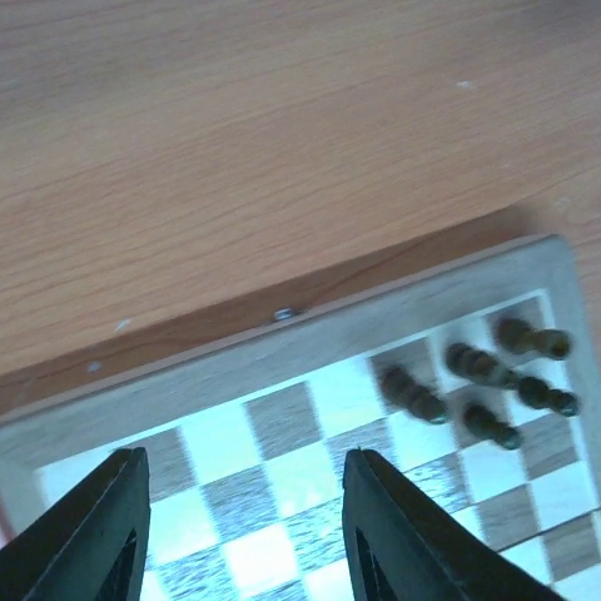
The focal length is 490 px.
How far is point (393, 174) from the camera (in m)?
0.246
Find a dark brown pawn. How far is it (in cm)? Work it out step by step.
Pixel: (517, 337)
Edge pixels: (496, 333), (571, 345)
Apparent span = √((571 - 496)² + (345 - 333)²) = 76 px
Physical span ≈ 3.3 cm
Distance from the camera = focal length × physical span / apparent span = 490 × 3.3 / 76 = 21.3 cm
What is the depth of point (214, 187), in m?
0.235
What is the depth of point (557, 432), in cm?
24.2
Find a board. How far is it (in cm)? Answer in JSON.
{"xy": [247, 425], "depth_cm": 22.1}
